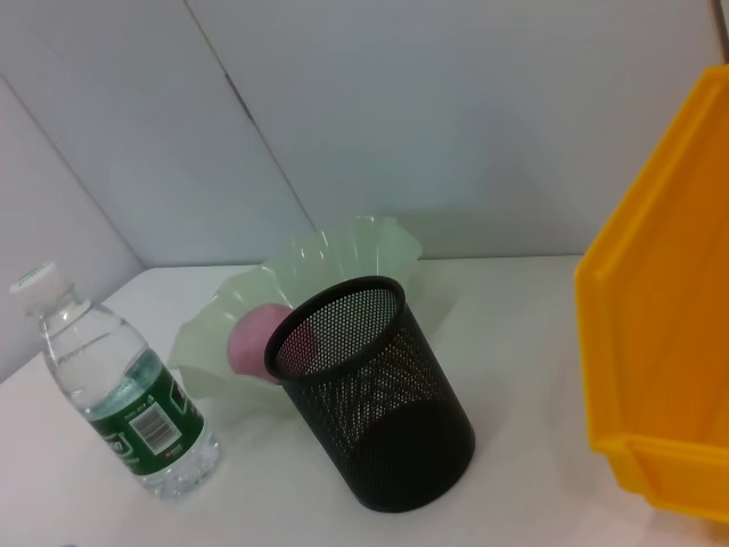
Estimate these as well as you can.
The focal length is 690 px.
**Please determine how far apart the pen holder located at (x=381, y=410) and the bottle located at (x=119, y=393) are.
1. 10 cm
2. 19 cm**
2. 19 cm

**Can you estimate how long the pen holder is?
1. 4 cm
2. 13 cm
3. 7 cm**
2. 13 cm

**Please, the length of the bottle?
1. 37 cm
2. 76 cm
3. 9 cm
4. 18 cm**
4. 18 cm

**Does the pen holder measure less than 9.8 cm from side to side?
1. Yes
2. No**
1. Yes

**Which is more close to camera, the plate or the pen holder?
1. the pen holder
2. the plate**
1. the pen holder

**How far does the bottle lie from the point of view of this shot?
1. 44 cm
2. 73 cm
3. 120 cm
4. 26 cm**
1. 44 cm

